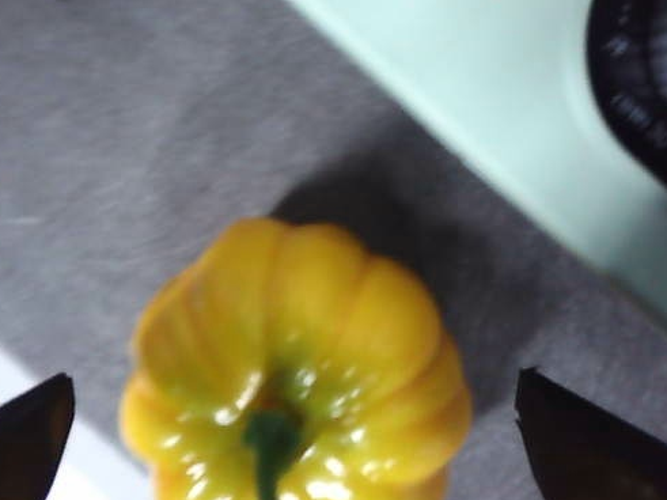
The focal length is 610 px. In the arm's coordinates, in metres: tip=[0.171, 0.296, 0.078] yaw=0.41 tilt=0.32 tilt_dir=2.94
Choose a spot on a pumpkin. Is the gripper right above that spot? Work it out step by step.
Pumpkin: pixel (298, 390)
Going straight down, the gripper lands at: (301, 388)
Error right in the picture: about 0.000 m
Error up in the picture: about -0.001 m
Picture right, in the arm's axes = (cos(yaw), sin(yaw)) = (cos(0.41), sin(0.41)) = (0.917, 0.399)
Picture up, in the arm's axes = (-sin(yaw), cos(yaw)) = (-0.399, 0.917)
Move = error right * picture right + error up * picture up = 0.000 * (0.917, 0.399) + (-0.001) * (-0.399, 0.917) = (0.000, -0.001) m
Target = tip + move = (0.171, 0.296) + (0.000, -0.001) = (0.171, 0.295) m
Length of the move = sqrt(0.000^2 + (-0.001)^2) = 0.001 m
Lined up (within 0.02 m)? 0.001 < 0.02, so yes
